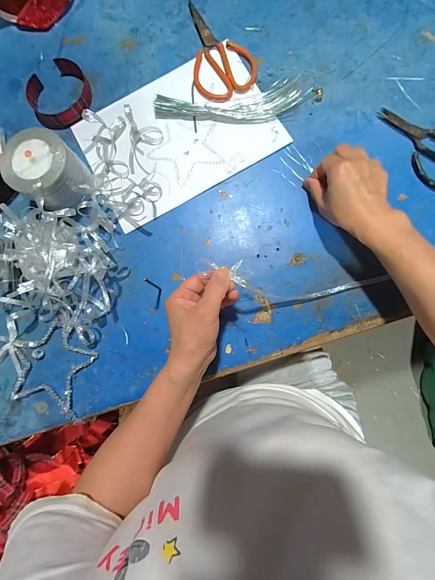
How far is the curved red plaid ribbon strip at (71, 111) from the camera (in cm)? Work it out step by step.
Edges: (32, 74), (70, 127)
Real size ≈ 10.6 cm
Apparent size = √((70 - 32)² + (127 - 74)²) = 65 px
Focal length ≈ 280 px
Depth = focal length × real size / apparent size = 280 × 10.6 / 65 = 45.7 cm
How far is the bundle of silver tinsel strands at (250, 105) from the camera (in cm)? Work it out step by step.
Edges: (155, 116), (321, 94)
Real size ≈ 26.6 cm
Apparent size = √((321 - 155)² + (116 - 94)²) = 167 px
Depth = focal length × real size / apparent size = 280 × 26.6 / 167 = 44.6 cm
